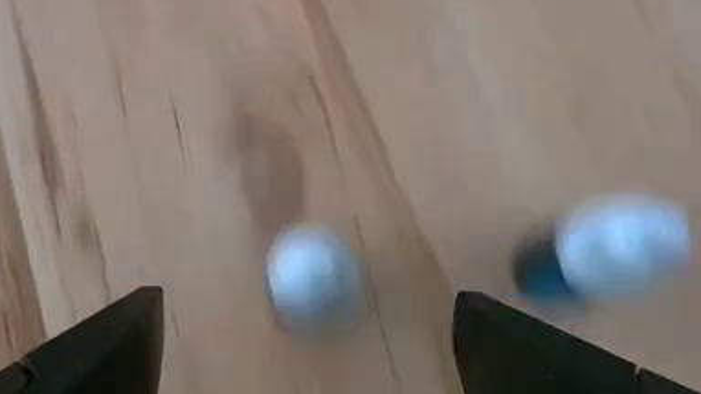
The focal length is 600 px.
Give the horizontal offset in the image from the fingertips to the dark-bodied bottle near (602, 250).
Right by 5.1 cm
